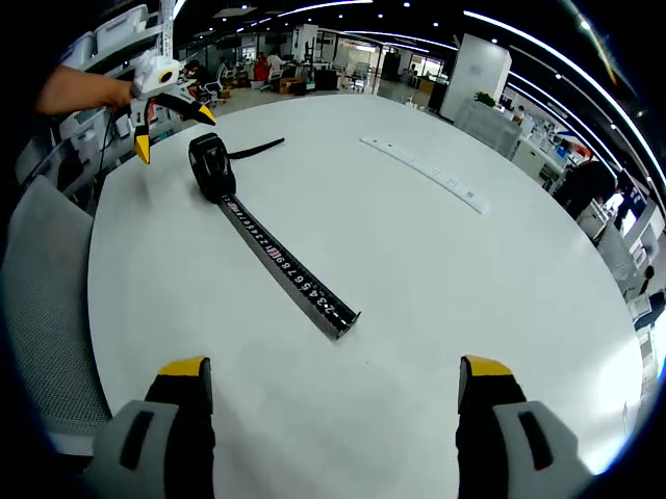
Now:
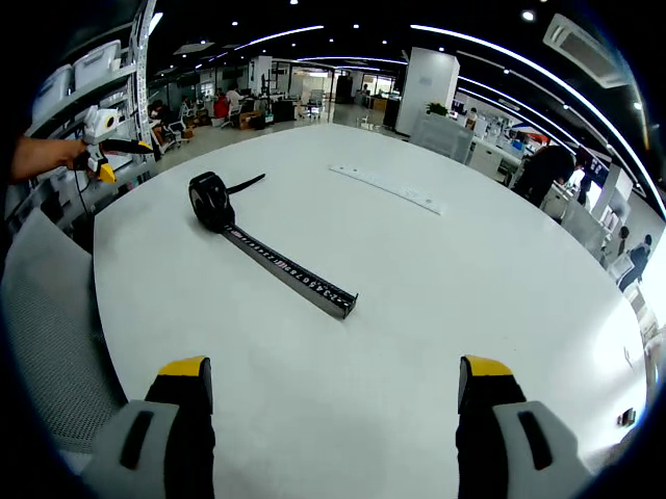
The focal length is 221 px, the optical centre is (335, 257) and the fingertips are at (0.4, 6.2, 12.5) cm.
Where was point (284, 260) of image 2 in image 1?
[279, 247]
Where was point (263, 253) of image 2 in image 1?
[257, 234]
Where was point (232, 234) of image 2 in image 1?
[228, 206]
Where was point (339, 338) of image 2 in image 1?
[338, 349]
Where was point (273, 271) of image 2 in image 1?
[263, 260]
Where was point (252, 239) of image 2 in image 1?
[248, 215]
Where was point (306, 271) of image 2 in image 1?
[302, 267]
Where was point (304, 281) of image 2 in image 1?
[296, 280]
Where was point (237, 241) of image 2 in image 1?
[232, 216]
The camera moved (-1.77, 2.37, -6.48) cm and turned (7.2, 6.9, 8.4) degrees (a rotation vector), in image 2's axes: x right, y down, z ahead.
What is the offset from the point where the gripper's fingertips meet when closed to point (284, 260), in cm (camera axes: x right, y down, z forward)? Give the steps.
In image 1: (279, 247)
Lens distortion: small
Without the rotation = (279, 247) rotated by (-7.2, -6.9, -8.4) degrees = (251, 286)
Shift in x = 251 - 284 = -33 px
Pixels from centre = 251 - 335 = -84 px
Depth = (focal length * move right - pixels from centre * move ahead) / shift = (221 * (-1.77) - (-84) * (-6.48)) / (-33) = (-391.17 - 544.32) / (-33) = -935.49 / (-33) = 28.3 cm
Right of the camera ~ -6.7 cm
Down from the camera ~ 0.3 cm
From the fingertips = (right, down, depth) - fingertips = (-6.7, 0.3, 28.3) - (0.4, 6.2, 12.5) = (-7.1, -5.9, 15.8) cm
Between the fingers? no
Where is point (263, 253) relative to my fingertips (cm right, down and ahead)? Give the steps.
In image 1: (257, 234)
Lens distortion: small
Without the rotation = (257, 234) rotated by (-7.2, -6.9, -8.4) degrees = (225, 276)
Shift in x = 225 - 263 = -38 px
Pixels from centre = 225 - 335 = -110 px
Depth = (focal length * move right - pixels from centre * move ahead) / shift = (221 * (-1.77) - (-110) * (-6.48)) / (-38) = (-391.17 - 712.8) / (-38) = -1103.97 / (-38) = 29.1 cm
Right of the camera ~ -9.9 cm
Down from the camera ~ -0.7 cm
From the fingertips = (right, down, depth) - fingertips = (-9.9, -0.7, 29.1) - (0.4, 6.2, 12.5) = (-10.3, -6.9, 16.6) cm
Between the fingers? no
